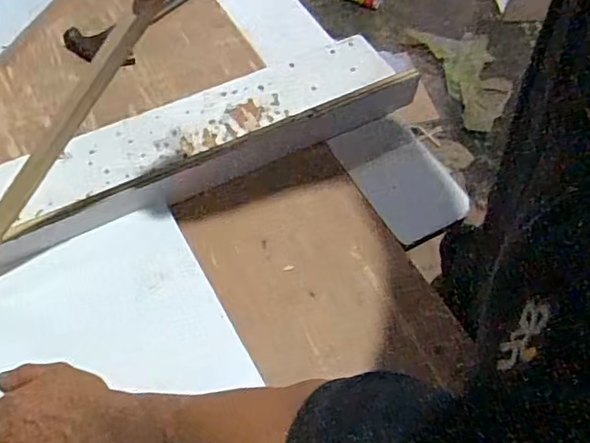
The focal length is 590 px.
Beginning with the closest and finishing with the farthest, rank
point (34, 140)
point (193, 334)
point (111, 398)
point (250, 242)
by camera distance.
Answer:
point (111, 398) < point (193, 334) < point (250, 242) < point (34, 140)

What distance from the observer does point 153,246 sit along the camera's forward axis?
66.1cm

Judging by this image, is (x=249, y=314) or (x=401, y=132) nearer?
(x=249, y=314)

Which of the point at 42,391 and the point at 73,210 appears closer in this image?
the point at 42,391

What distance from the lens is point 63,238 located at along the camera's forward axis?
0.66 m

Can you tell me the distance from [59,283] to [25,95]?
0.32m

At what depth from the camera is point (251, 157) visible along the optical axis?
0.73m

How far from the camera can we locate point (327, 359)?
2.047 feet

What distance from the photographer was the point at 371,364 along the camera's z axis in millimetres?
617

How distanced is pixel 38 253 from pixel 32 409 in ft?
0.62

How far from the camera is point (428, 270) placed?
0.87 m

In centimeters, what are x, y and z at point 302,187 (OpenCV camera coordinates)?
(1.0, -4.2, 72.6)

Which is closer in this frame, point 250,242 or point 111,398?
point 111,398

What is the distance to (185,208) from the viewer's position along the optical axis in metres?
0.71

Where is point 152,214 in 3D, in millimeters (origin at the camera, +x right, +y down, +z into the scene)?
(-166, -8, 684)

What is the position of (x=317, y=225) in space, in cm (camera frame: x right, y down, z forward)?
(2.7, 0.5, 70.2)

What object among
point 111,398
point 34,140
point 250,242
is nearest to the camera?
point 111,398

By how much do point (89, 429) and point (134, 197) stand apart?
263mm

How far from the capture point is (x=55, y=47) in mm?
853

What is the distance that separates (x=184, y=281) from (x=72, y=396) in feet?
0.55

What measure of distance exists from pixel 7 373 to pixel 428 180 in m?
0.52

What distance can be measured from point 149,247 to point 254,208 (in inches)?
5.24

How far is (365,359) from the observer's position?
62.0 cm
